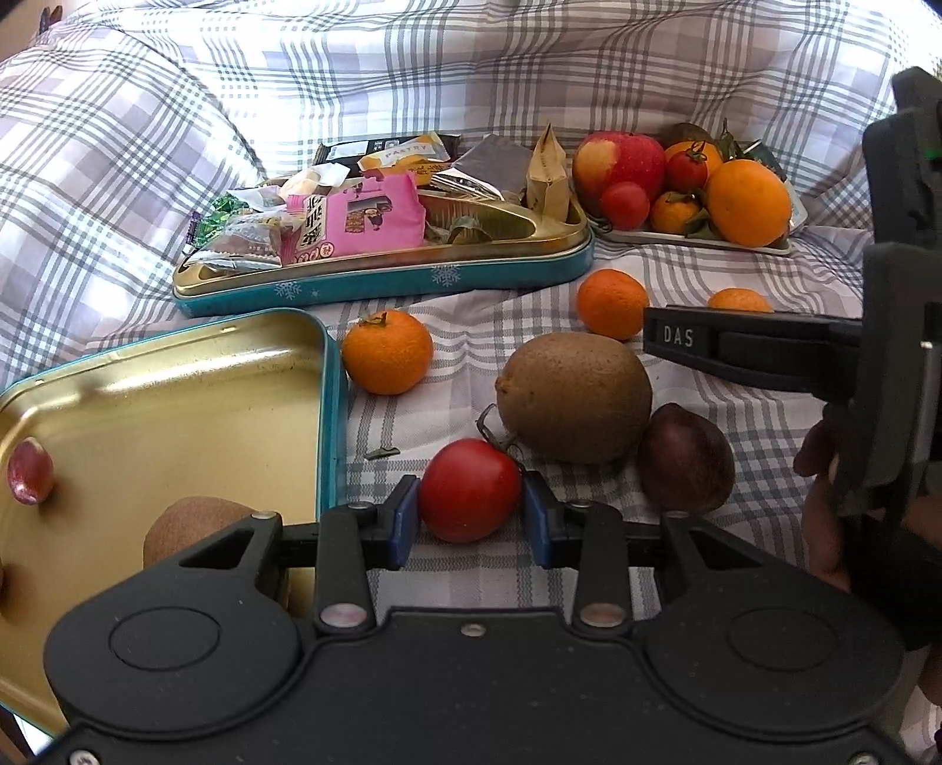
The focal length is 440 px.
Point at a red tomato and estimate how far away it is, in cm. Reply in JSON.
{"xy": [469, 490], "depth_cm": 13.1}
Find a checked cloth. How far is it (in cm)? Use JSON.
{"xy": [411, 82], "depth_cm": 34.5}
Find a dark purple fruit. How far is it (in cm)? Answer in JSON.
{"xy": [685, 459], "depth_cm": 13.9}
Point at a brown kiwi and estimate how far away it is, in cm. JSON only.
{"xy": [574, 396], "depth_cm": 14.6}
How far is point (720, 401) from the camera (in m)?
0.19
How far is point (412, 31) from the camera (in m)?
0.26
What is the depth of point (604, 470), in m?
0.17
